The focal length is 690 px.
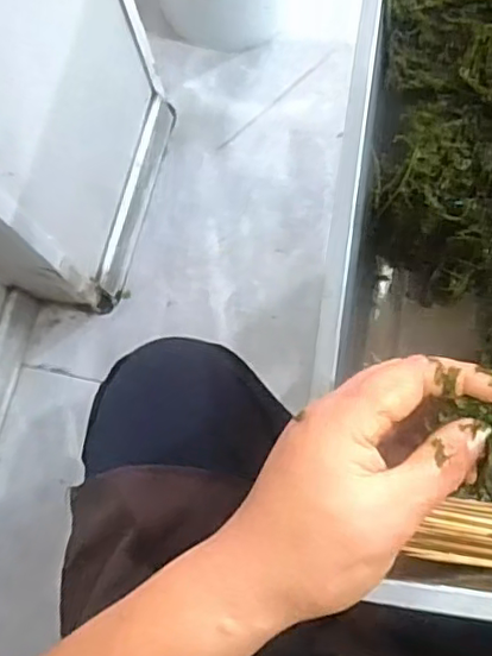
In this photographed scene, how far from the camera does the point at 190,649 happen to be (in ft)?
0.920

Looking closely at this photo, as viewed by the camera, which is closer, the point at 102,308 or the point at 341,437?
the point at 341,437

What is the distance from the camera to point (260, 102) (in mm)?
1214

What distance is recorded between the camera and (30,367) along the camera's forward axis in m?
1.133

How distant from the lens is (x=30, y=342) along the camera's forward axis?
114.6 cm

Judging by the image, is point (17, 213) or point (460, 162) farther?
point (17, 213)

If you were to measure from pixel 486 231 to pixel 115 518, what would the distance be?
0.320m

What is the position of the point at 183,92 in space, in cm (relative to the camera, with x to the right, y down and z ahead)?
(-10.7, -41.6, 123.0)

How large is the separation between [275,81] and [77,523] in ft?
3.020

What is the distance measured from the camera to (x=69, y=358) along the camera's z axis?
1114mm

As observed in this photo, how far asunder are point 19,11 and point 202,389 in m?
0.434

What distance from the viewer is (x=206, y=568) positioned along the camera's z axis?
29.3 centimetres

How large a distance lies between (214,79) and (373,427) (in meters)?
1.080

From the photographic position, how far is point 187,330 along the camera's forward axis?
1.120m

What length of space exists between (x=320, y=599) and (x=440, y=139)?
29.0cm

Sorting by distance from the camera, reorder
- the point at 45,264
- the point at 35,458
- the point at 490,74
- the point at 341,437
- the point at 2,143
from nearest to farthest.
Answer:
the point at 341,437
the point at 490,74
the point at 2,143
the point at 45,264
the point at 35,458

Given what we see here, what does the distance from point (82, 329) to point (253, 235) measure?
0.313m

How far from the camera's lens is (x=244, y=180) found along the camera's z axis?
1183 millimetres

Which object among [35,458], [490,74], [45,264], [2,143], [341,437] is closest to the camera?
[341,437]

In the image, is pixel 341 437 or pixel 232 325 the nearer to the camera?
pixel 341 437

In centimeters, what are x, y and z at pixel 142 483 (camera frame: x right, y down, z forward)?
(-7.4, 11.3, 51.5)

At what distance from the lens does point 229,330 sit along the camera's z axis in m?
1.118

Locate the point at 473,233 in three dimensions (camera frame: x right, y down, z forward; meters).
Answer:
(0.145, -0.060, 0.427)
